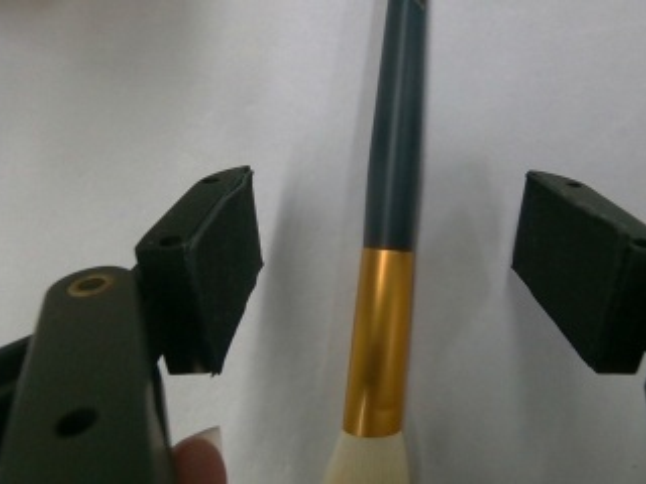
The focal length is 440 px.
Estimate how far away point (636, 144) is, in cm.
11.2
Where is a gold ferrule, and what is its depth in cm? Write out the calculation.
Pixel: (386, 285)
Endpoints: (371, 435), (388, 250)
Size in pixels = √((388 − 371)² + (435 − 250)²) = 186 px
Actual size ≈ 4.6 cm
Depth = focal length × actual size / size in pixels = 440 × 4.6 / 186 = 10.9 cm
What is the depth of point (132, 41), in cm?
11.9
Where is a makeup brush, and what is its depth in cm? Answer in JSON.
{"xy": [370, 458], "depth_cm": 10.7}
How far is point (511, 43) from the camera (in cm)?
11.3
